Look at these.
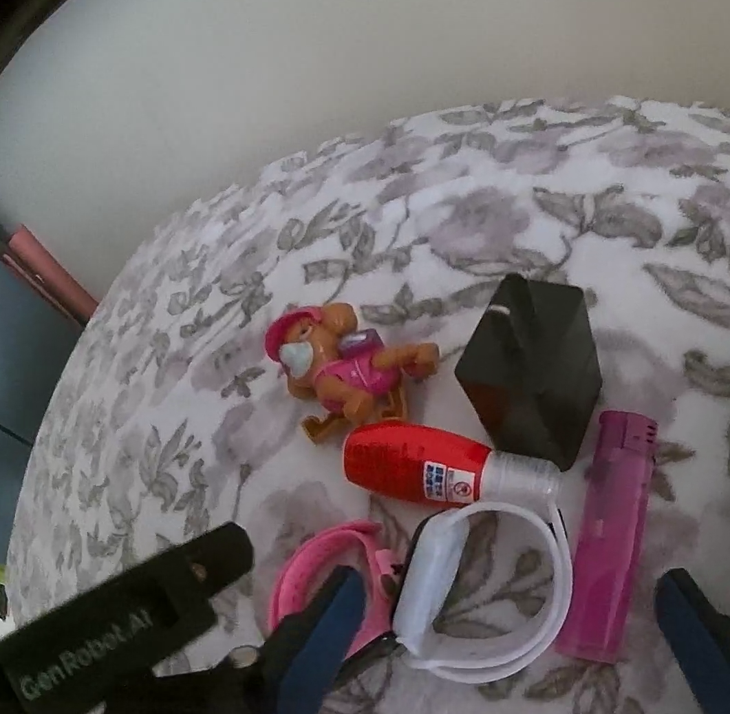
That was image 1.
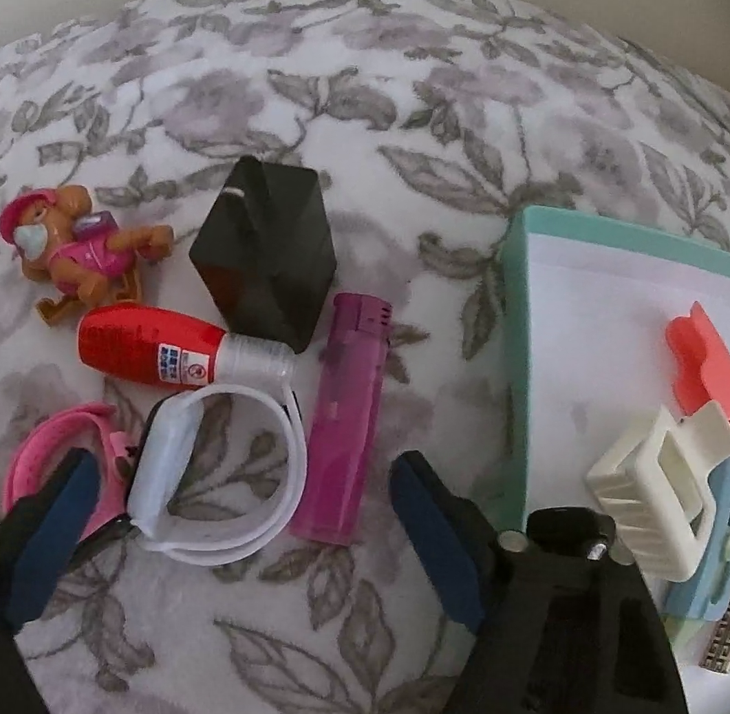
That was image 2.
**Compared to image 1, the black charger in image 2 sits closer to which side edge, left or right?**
left

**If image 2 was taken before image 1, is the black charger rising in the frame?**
no

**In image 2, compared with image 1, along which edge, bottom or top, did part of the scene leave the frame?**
top

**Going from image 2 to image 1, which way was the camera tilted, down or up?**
up

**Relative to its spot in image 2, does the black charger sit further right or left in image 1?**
right

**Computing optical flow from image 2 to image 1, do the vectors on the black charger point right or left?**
right

